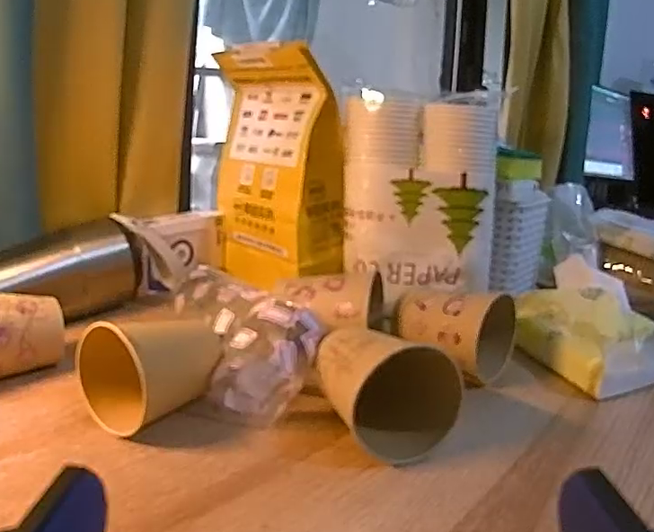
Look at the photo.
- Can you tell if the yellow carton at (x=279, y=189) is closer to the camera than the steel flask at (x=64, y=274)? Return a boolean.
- false
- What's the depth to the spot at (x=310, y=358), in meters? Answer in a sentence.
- From the viewpoint of this photo, the spot at (x=310, y=358) is 0.357 m away.
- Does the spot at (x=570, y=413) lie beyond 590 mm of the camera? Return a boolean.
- false
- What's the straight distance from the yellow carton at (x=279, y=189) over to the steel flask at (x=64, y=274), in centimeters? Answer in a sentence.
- A string stretched from the yellow carton at (x=279, y=189) to the steel flask at (x=64, y=274) would measure 22.1 cm.
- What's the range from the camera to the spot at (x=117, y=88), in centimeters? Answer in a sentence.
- The distance between the lens and the spot at (x=117, y=88) is 48.7 cm.
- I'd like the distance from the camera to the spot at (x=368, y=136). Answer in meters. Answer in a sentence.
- The z-distance from the camera to the spot at (x=368, y=136) is 0.503 m.
